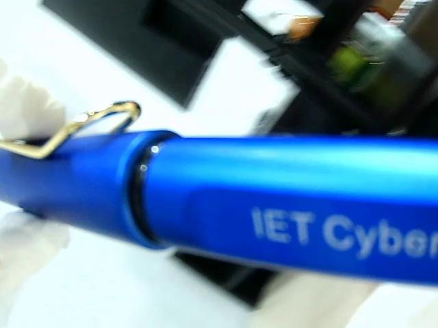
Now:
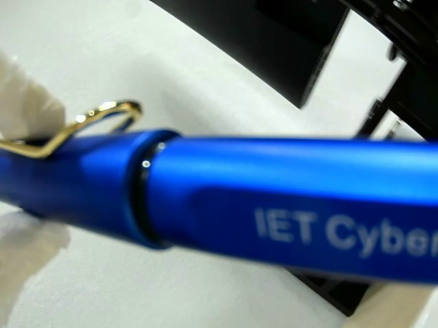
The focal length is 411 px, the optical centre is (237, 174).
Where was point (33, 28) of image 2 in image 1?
out of view
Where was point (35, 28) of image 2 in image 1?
out of view
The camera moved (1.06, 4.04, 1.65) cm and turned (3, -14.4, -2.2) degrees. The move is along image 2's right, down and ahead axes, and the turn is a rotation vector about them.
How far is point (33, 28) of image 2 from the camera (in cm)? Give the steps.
Same point in image 1: out of view, so can't triangulate
Estimated depth ~ 51.3 cm
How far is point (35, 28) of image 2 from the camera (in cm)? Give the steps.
Same point in image 1: out of view, so can't triangulate
Estimated depth ~ 51.3 cm
